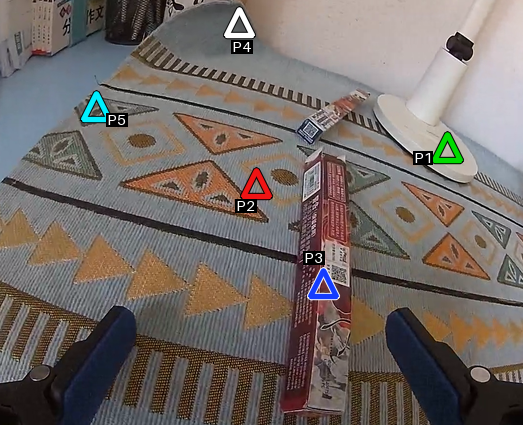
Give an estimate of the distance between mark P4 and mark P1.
28.3 centimetres
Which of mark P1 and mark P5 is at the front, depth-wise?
Mark P5
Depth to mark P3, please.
12.9 centimetres
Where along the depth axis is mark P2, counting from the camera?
18.9 centimetres
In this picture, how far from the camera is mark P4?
28.8 centimetres
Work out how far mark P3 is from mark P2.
8.3 centimetres
